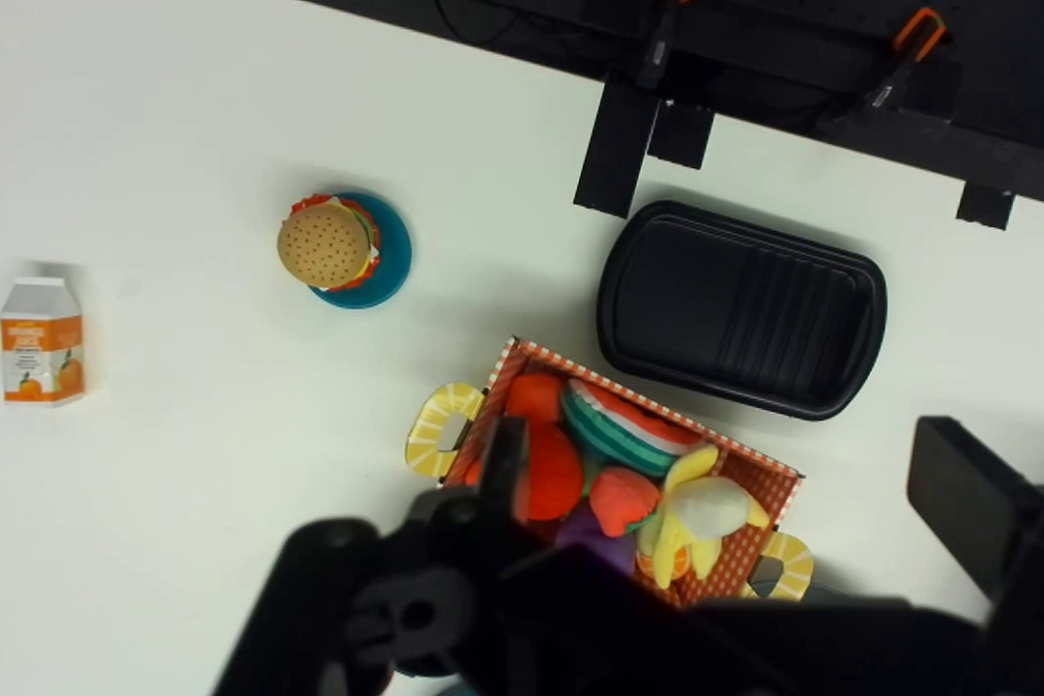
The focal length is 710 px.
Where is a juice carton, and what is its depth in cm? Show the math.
Pixel: (43, 341)
Edges: (40, 277), (43, 403)
Apparent size = √((43 − 40)² + (403 − 277)²) = 126 px
Physical size ≈ 10.7 cm
Depth = focal length × physical size ÷ apparent size = 710 × 10.7 ÷ 126 = 60.3 cm
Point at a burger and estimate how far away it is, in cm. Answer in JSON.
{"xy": [326, 244], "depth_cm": 55.4}
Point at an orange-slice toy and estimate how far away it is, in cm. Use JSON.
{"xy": [680, 561], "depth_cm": 60.0}
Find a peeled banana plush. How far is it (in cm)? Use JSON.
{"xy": [710, 507], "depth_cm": 53.8}
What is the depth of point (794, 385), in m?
0.664
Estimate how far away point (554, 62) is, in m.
0.610
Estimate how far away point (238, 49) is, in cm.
59.0
